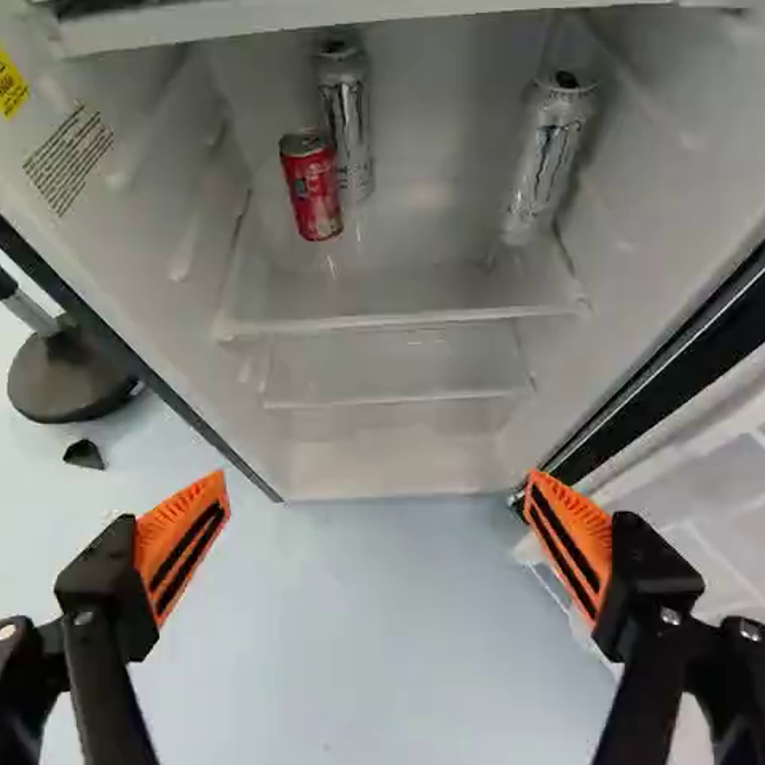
1. Give me the width of the short red can near (313,187), please. Use m. Number only.
0.055
2. What's the depth of the short red can near (313,187) in this frame in m? Number only.
0.402
3. Compare the depth of the shelf and the fridge; which is closer to the camera?
fridge
4. Tell me how far into the scene the slim silver can near (351,136) sits, measured from the camera. Use m. Number only.
0.426
